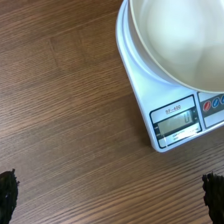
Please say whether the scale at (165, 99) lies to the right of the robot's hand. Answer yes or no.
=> yes
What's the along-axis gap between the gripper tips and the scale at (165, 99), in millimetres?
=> 174 millimetres
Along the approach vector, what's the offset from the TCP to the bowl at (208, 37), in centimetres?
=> 20 centimetres
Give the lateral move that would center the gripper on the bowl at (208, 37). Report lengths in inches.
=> 5 inches right
